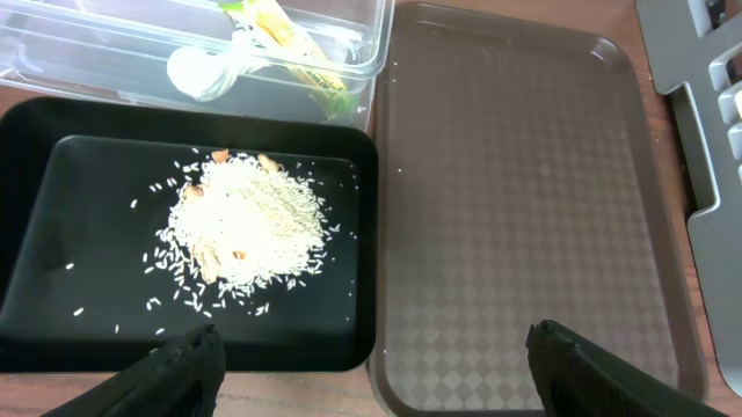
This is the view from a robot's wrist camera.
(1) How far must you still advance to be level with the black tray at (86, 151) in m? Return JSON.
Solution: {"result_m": 0.221}
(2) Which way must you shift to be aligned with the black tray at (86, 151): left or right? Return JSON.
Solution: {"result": "left"}
